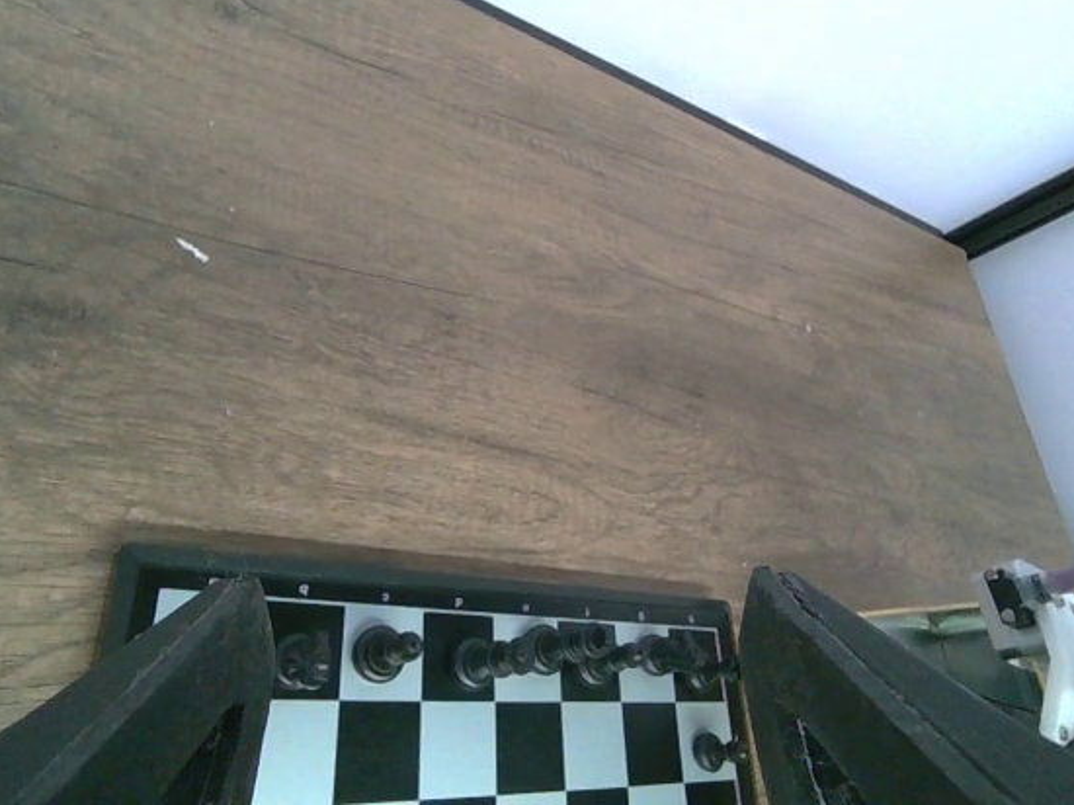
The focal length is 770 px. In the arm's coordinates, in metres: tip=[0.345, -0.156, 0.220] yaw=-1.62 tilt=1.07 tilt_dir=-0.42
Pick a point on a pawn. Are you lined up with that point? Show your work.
Pawn: pixel (385, 649)
Where the gripper would land if it went straight down: (163, 720)
Error right in the picture ≈ 0.064 m
Error up in the picture ≈ 0.023 m
Picture right, in the arm's axes = (cos(yaw), sin(yaw)) = (cos(-1.62), sin(-1.62)) = (-0.049, -0.999)
Picture up, in the arm's axes = (-sin(yaw), cos(yaw)) = (0.999, -0.049)
Move = error right · picture right + error up · picture up = 0.064 · (-0.049, -0.999) + 0.023 · (0.999, -0.049) = (0.020, -0.065) m
Goal = tip + move = (0.345, -0.156) + (0.020, -0.065) = (0.365, -0.221) m
Length of the move = √(0.020² + (-0.065)²) = 0.068 m
Lined up (within 0.02 m)? 0.068 ≥ 0.02, so no
